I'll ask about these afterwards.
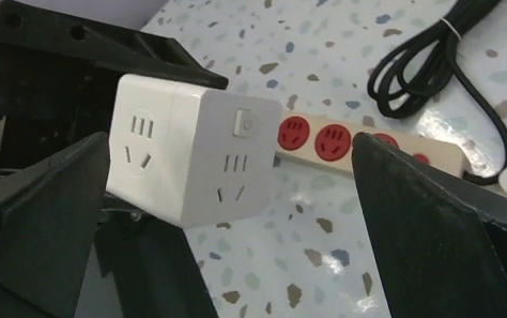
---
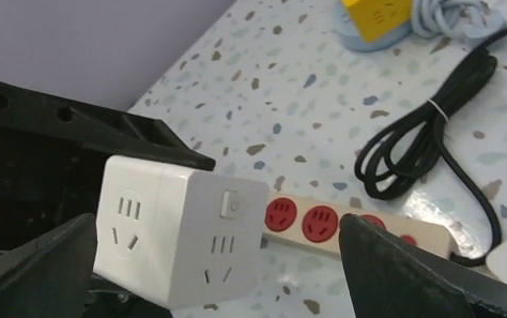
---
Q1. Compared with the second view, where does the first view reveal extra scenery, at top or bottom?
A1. Bottom

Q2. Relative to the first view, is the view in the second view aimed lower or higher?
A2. Higher

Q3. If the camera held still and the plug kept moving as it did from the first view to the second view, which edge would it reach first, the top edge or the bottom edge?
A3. The bottom edge

